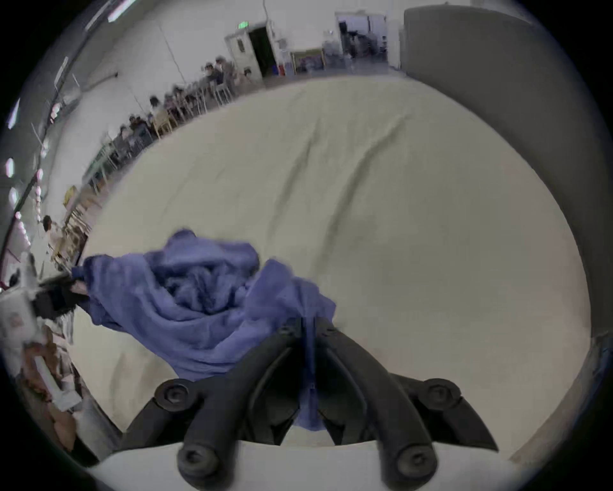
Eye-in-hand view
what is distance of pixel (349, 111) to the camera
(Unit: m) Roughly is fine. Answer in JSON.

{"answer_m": 0.39}

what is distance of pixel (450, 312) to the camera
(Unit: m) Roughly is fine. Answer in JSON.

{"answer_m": 0.14}

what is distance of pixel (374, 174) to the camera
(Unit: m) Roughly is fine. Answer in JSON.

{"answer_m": 0.25}

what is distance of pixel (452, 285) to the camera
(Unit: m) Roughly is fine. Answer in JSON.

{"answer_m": 0.15}

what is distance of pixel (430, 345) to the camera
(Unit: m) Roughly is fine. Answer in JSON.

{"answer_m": 0.13}

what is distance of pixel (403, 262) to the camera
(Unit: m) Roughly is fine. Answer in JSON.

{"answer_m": 0.18}

